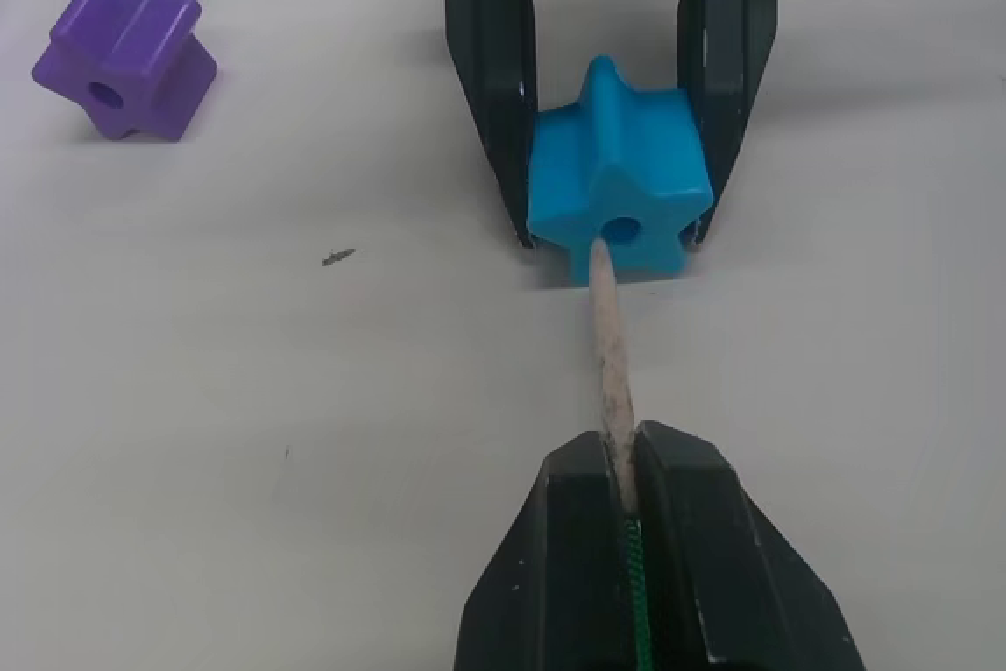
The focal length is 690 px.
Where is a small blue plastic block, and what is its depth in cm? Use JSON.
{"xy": [617, 160], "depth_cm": 11.2}
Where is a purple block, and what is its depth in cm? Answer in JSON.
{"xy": [123, 56], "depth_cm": 15.7}
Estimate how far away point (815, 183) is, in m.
0.145
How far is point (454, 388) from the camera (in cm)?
12.9
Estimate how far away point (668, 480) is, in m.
0.076
